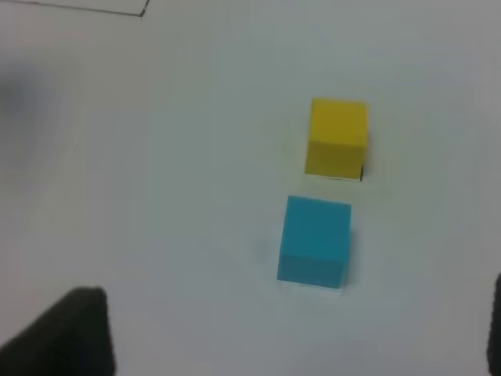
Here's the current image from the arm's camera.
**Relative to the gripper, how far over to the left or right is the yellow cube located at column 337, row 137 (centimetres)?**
right 4.8 centimetres

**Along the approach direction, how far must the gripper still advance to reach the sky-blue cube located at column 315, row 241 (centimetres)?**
21.6 centimetres

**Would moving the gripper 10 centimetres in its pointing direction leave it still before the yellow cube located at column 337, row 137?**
yes

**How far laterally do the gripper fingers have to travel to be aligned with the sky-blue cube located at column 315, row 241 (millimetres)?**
right 28 millimetres

